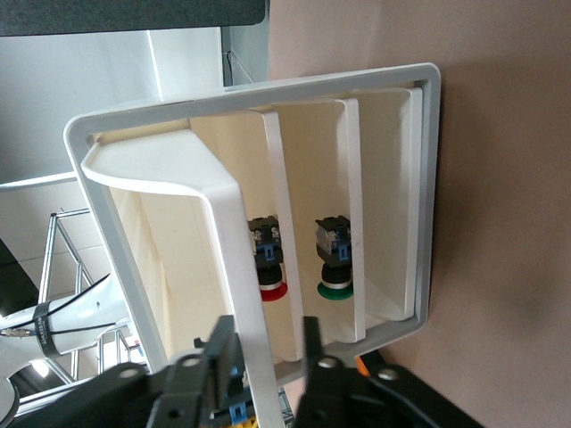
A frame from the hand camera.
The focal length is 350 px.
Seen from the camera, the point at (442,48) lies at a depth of 295 mm.
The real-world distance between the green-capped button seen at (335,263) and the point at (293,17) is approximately 435 mm.
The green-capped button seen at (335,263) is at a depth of 330 mm.
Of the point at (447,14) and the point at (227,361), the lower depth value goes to the point at (227,361).
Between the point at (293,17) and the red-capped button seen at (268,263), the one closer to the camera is the red-capped button seen at (268,263).
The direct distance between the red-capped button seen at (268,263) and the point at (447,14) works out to 262 mm.
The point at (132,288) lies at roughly 242 mm from the camera.
